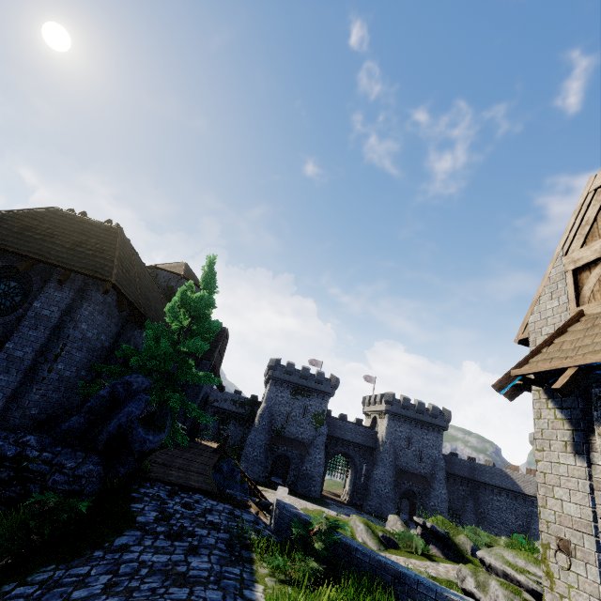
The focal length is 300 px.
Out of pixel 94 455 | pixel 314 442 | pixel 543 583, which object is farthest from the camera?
pixel 314 442

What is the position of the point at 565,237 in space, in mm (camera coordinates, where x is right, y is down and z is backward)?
(5731, -1369, -6492)

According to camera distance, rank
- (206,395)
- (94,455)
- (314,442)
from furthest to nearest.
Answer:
1. (314,442)
2. (206,395)
3. (94,455)

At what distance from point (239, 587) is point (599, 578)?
5.65m

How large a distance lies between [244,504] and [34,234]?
1287cm

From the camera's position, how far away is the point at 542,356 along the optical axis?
554cm

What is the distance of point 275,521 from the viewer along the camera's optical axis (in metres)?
9.60

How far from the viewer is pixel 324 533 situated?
6961mm

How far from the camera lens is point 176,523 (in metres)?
7.78

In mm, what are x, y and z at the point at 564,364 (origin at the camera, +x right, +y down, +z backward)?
(4261, 1037, -4844)

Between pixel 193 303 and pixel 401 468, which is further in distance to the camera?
pixel 401 468

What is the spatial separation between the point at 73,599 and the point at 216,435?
45.1 metres

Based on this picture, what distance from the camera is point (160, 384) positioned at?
11.9m

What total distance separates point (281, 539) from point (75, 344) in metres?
9.47

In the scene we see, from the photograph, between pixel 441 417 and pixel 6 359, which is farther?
pixel 441 417

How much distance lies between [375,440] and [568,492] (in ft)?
162

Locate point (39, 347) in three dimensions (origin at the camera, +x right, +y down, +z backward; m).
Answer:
(-8.60, 1.56, -9.91)

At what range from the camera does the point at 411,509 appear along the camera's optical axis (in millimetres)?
45094

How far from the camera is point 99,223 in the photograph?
13.6 metres

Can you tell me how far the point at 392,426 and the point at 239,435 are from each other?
24.3 meters

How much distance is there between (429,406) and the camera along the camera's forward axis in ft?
165

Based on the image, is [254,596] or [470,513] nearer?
[254,596]

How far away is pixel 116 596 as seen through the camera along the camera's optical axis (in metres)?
4.86
